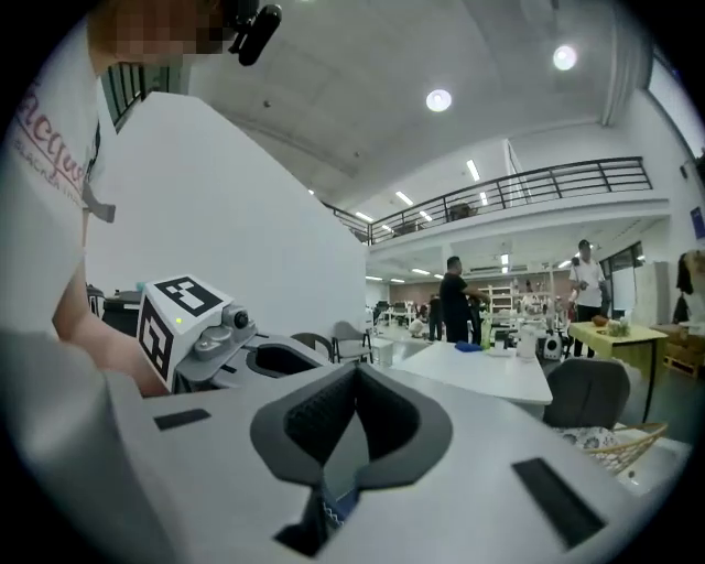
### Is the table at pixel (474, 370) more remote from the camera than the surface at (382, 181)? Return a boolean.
false

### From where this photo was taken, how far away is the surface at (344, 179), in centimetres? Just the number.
601.2

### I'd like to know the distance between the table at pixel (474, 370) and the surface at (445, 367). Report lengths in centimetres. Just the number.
13.9

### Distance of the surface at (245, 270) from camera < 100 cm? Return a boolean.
false

